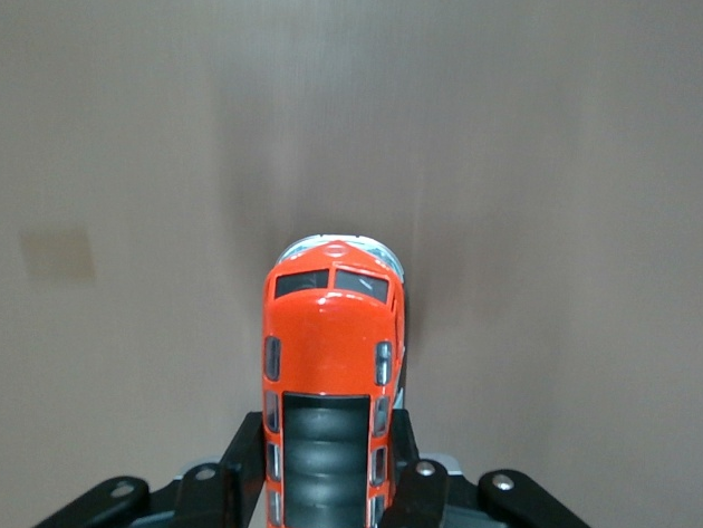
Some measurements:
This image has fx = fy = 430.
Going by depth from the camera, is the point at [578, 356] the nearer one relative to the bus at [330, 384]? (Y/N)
N.

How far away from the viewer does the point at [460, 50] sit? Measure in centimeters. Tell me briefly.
I'd estimate 15.9 centimetres.

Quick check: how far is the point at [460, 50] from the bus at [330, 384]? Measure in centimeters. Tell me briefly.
roughly 12.7 centimetres

